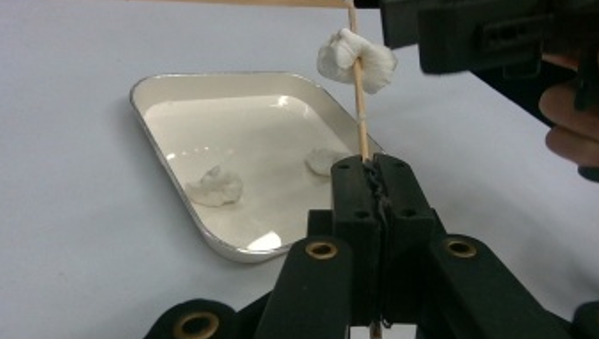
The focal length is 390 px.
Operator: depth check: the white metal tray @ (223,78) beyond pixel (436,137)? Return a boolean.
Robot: False
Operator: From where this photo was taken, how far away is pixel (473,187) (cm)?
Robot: Depth: 32.2 cm.
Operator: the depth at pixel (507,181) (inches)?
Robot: Depth: 13.7 in.
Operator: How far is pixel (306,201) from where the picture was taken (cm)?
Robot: Pixel (306,201) sits about 24.1 cm away.
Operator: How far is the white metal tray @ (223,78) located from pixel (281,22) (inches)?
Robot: Looks like 7.5 in.
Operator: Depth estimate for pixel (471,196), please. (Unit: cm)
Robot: Looks like 31.1 cm.
